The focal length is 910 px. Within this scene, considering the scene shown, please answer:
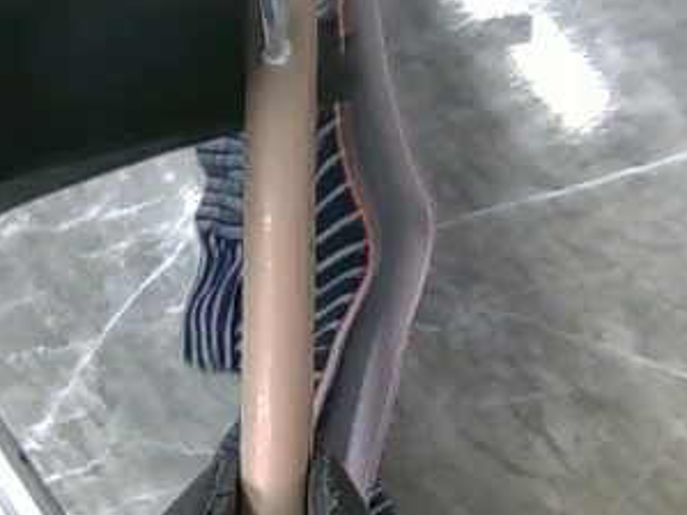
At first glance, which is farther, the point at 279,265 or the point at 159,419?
the point at 159,419

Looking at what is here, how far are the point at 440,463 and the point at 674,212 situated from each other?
0.431 ft

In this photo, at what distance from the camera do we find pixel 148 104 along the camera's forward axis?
171mm

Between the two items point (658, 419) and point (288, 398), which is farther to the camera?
point (658, 419)

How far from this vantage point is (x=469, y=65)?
1.207 feet

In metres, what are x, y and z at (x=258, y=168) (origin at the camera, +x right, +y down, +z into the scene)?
(-0.013, -0.013, 0.137)

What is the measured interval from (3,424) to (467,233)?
238mm

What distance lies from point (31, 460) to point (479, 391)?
0.215 m

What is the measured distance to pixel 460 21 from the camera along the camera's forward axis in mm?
370

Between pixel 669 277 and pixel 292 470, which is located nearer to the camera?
pixel 292 470

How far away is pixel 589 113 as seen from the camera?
0.354 meters

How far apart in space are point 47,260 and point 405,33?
7.52 inches

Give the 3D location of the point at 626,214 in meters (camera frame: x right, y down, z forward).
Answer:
(0.106, -0.015, 0.349)

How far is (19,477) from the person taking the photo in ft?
1.373

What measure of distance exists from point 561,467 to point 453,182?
0.120 meters

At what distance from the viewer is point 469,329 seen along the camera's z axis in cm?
36.3

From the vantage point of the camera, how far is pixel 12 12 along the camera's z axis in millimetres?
171

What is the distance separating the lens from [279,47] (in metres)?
0.138

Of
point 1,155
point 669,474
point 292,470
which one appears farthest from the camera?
point 669,474

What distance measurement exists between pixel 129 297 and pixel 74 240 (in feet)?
0.127

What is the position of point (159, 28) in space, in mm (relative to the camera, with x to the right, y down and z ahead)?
(-35, -43, 177)

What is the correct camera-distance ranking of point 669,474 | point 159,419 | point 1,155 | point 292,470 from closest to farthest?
1. point 292,470
2. point 1,155
3. point 669,474
4. point 159,419

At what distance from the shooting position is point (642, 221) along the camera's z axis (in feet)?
1.139
